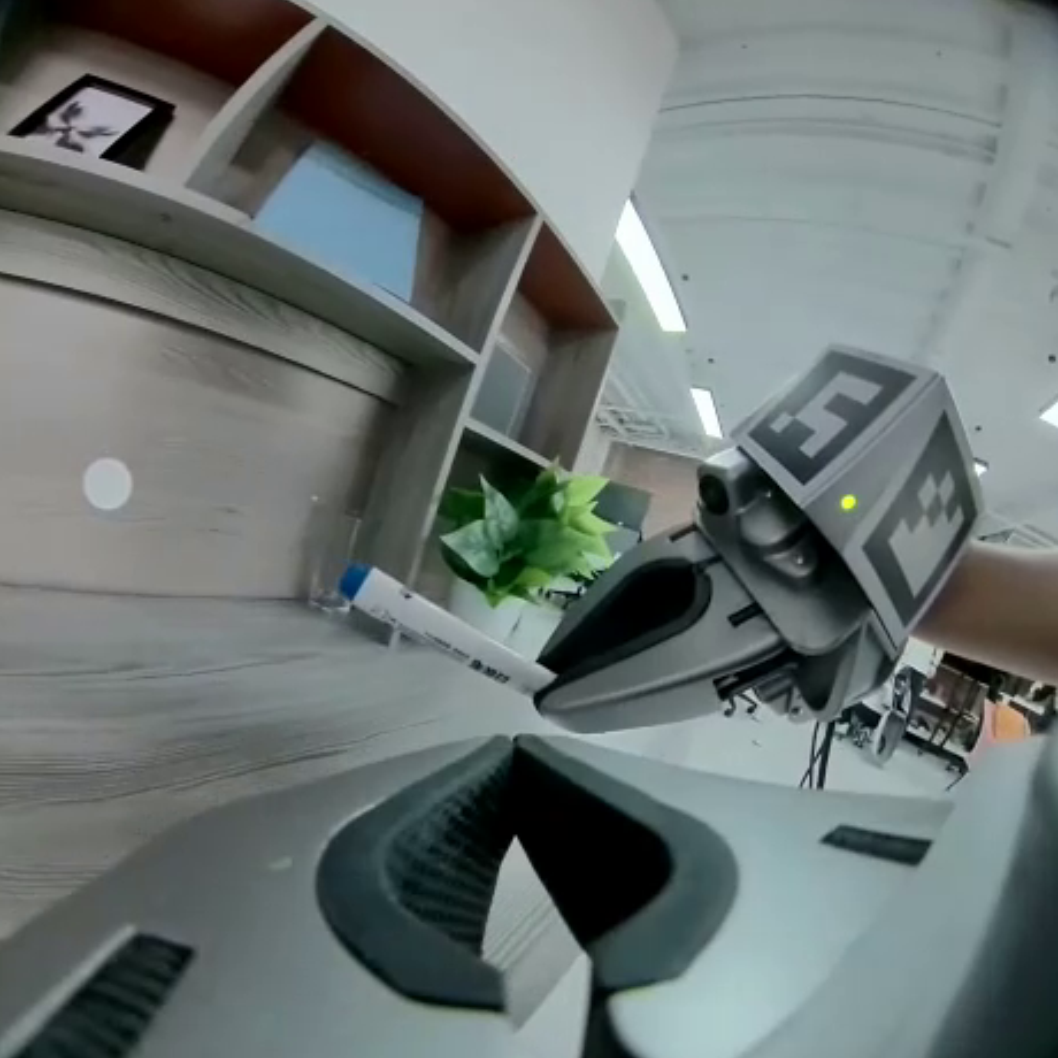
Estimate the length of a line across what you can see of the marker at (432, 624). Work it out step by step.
True span ≈ 9.4 cm
Opposite edges: (342, 575), (543, 684)
Apparent span = √((543 − 342)² + (684 − 575)²) = 229 px
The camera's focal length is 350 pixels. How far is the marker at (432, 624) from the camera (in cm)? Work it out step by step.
Distance from the camera = focal length × true span / apparent span = 350 × 9.4 / 229 = 14.4 cm
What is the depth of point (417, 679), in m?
0.343
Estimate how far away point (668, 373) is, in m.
3.427
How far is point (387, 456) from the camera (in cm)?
42.3
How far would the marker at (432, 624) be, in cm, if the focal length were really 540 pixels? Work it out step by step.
Distance from the camera = focal length × true span / apparent span = 540 × 9.4 / 229 = 22.2 cm
